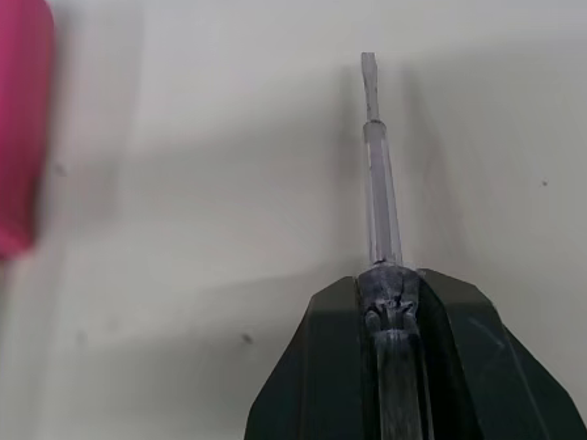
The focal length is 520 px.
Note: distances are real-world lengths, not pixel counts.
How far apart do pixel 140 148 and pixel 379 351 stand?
0.088 m

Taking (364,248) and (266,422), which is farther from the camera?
(364,248)

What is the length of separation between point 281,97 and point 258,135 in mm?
14

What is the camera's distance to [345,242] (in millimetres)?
114

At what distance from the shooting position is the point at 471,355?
2.55 inches

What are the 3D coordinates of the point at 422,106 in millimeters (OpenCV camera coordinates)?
(33, -29, 129)

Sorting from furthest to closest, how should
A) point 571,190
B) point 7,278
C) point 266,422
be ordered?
point 7,278
point 571,190
point 266,422

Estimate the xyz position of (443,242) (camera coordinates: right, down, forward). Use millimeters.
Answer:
(33, 5, 109)

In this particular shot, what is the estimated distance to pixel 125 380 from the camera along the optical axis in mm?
107

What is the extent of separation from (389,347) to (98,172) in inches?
3.66

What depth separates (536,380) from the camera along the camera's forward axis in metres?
0.061

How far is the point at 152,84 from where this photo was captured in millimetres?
153

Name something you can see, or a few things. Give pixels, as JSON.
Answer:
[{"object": "clear-handled screwdriver", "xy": [375, 176]}]

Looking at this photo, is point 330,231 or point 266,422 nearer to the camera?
point 266,422

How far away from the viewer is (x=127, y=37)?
0.167 metres

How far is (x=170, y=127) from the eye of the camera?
143 mm

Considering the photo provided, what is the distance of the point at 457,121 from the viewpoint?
0.124m

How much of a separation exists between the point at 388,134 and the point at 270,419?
83 mm
